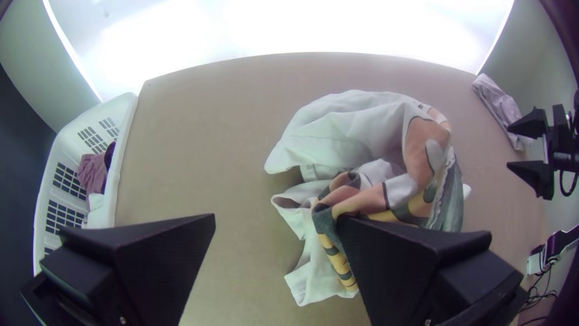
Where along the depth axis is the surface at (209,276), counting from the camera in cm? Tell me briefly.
About 23 centimeters from the camera.
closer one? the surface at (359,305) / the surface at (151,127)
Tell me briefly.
Pretty sure it's the surface at (359,305).
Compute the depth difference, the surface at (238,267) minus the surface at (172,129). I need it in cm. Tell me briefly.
About -10 centimeters.
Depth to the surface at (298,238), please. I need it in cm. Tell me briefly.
Around 25 centimeters.
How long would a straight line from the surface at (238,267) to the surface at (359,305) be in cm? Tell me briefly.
16 centimeters
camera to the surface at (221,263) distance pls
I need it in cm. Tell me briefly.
24 centimeters or so.
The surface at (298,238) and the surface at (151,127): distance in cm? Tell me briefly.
Somewhere around 33 centimeters.
